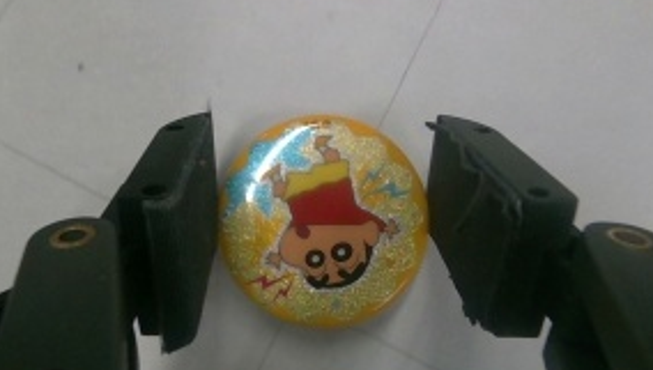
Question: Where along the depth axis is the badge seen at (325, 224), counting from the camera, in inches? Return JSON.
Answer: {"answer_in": 3.7}

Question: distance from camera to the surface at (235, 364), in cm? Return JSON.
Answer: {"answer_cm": 10.9}

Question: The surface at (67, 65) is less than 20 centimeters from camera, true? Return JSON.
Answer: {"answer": true}

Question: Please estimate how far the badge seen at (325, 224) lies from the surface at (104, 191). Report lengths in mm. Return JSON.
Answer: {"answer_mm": 54}

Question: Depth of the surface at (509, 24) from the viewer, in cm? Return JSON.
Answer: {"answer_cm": 12.5}

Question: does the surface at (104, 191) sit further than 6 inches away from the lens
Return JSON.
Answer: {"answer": false}

